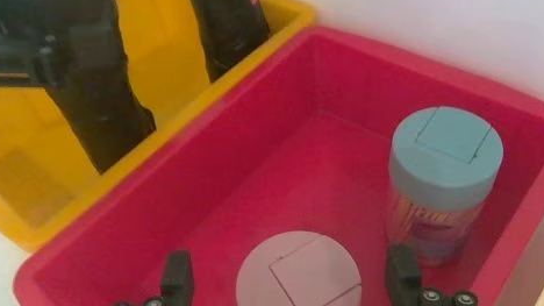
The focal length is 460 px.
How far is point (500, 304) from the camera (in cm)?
24.9
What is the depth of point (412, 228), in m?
0.23
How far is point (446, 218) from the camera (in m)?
0.21
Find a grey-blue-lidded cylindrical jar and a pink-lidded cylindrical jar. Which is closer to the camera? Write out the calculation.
Grey-blue-lidded cylindrical jar: at (445, 158), depth: about 20.4 cm
Pink-lidded cylindrical jar: at (300, 293), depth: about 17.7 cm
Depths: 17.7 < 20.4
Closer: pink-lidded cylindrical jar
